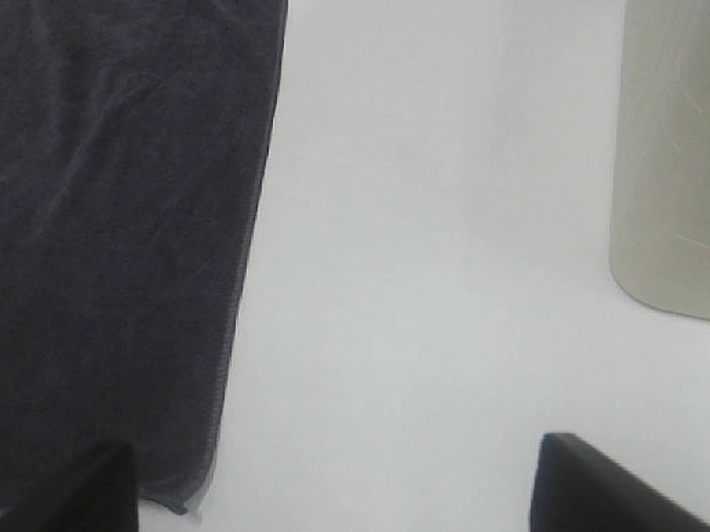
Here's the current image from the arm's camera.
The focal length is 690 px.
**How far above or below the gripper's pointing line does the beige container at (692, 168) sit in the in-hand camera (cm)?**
That's 2.3 cm up, gripper frame.

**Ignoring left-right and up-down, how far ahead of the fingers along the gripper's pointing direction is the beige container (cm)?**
Approx. 18.5 cm.

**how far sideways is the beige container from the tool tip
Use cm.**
About 15.4 cm right.

